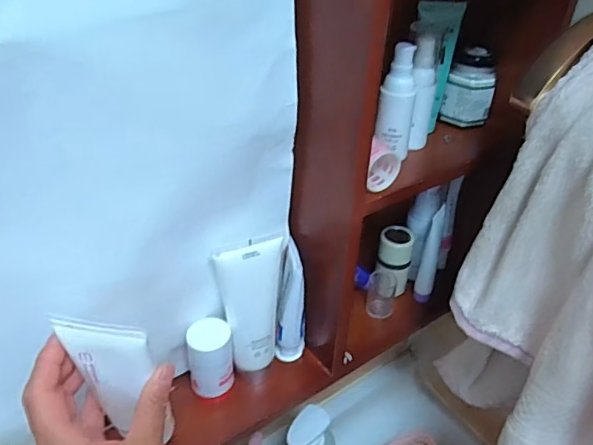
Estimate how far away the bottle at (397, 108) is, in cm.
43.0
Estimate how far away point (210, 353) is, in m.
0.435
